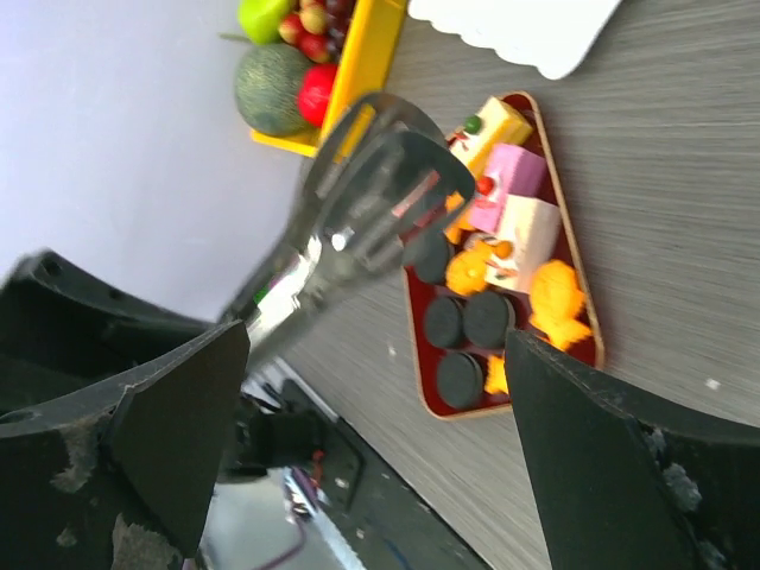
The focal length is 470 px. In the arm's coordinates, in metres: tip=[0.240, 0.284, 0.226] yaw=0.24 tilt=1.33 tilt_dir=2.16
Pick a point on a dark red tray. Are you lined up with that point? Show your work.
Dark red tray: pixel (589, 350)
Where the gripper would land if lowered vertically: (664, 375)
Gap right in the image ≈ -0.039 m
Gap up in the image ≈ 0.019 m
Image right, in the arm's axes = (cos(yaw), sin(yaw)) = (cos(0.24), sin(0.24)) = (0.971, 0.238)
Image up, in the arm's axes = (-sin(yaw), cos(yaw)) = (-0.238, 0.971)
Move = gap right * image right + gap up * image up = -0.039 * (0.971, 0.238) + 0.019 * (-0.238, 0.971) = (-0.042, 0.009) m
Goal = tip + move = (0.240, 0.284) + (-0.042, 0.009) = (0.198, 0.293) m
Length of the move = sqrt((-0.042)^2 + 0.009^2) = 0.043 m
Lined up (within 0.02 m)? 0.043 >= 0.02, so no
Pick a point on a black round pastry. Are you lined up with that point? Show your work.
Black round pastry: pixel (489, 311)
Where the gripper would land if lowered vertically: (664, 375)
Gap right in the image ≈ -0.110 m
Gap up in the image ≈ 0.055 m
Image right, in the arm's axes = (cos(yaw), sin(yaw)) = (cos(0.24), sin(0.24)) = (0.971, 0.238)
Image up, in the arm's axes = (-sin(yaw), cos(yaw)) = (-0.238, 0.971)
Move = gap right * image right + gap up * image up = -0.110 * (0.971, 0.238) + 0.055 * (-0.238, 0.971) = (-0.120, 0.027) m
Goal = tip + move = (0.240, 0.284) + (-0.120, 0.027) = (0.120, 0.311) m
Length of the move = sqrt((-0.120)^2 + 0.027^2) = 0.123 m
Lined up (within 0.02 m)? 0.123 >= 0.02, so no
